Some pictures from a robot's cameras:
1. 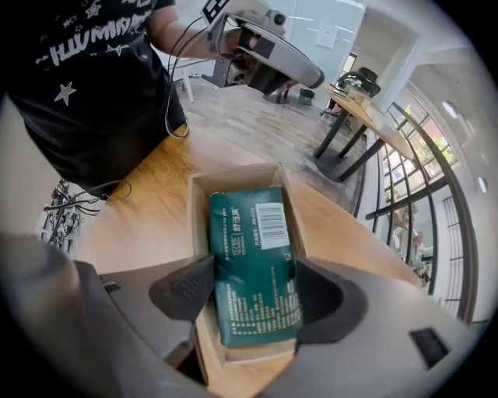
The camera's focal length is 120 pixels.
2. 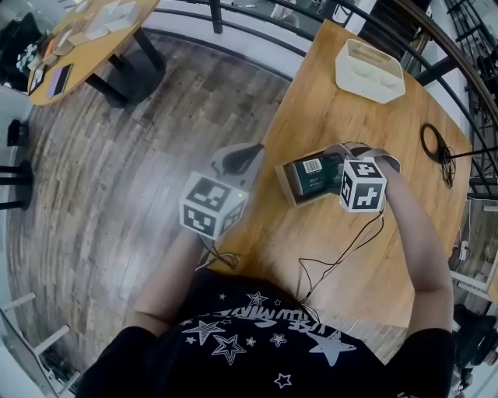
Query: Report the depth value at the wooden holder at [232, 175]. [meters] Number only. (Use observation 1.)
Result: 0.15
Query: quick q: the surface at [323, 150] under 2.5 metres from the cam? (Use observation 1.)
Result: Yes
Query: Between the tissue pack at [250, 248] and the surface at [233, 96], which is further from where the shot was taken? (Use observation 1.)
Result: surface at [233, 96]
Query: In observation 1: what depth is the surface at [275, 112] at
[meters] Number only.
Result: 1.68
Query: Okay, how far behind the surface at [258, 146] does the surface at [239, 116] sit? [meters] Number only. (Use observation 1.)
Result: 0.25
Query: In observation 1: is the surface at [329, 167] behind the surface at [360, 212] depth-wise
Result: Yes
